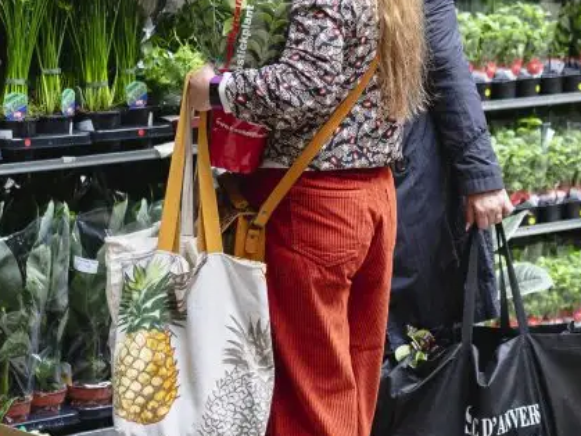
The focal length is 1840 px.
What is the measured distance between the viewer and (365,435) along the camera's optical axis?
13.9 feet

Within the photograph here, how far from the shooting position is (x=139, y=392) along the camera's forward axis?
13.0 feet

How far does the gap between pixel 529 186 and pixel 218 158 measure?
7.40ft

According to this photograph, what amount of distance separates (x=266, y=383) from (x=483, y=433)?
75cm

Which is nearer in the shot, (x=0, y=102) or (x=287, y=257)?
(x=287, y=257)

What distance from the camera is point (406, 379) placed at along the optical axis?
4470 millimetres

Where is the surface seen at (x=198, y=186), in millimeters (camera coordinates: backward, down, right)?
(-4095, -69, -204)

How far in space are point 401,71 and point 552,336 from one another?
90 centimetres

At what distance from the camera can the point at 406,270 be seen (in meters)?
4.64

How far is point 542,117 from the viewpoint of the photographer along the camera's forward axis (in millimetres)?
6367

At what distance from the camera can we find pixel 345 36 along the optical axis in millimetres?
3956

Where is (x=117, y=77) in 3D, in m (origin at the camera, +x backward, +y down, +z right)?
(-5.19, -0.40, -0.49)

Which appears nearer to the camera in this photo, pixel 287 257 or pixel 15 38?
pixel 287 257

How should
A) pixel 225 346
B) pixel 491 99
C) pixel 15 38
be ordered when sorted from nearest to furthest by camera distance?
pixel 225 346, pixel 15 38, pixel 491 99

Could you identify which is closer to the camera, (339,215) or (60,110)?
(339,215)

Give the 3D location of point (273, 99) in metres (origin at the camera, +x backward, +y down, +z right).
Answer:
(-3.91, -0.25, -0.04)

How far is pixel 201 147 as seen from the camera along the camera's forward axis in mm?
4081

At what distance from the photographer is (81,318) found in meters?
5.13

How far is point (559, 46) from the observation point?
629cm

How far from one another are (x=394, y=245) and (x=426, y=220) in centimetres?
22

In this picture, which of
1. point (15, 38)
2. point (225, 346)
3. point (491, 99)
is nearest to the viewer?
point (225, 346)

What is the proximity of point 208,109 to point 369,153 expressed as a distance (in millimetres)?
370

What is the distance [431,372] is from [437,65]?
0.74 metres
